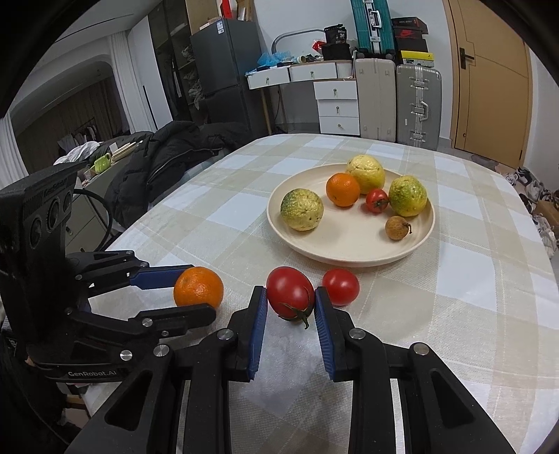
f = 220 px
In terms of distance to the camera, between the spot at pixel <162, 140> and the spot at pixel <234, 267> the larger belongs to the spot at pixel <162, 140>.
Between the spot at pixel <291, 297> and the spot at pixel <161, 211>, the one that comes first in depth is the spot at pixel <291, 297>.
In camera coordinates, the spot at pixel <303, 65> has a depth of 1.262m.
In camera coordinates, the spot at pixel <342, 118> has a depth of 1.480m.
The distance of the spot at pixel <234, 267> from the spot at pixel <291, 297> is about 0.124m.
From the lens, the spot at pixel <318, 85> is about 1.344m away.
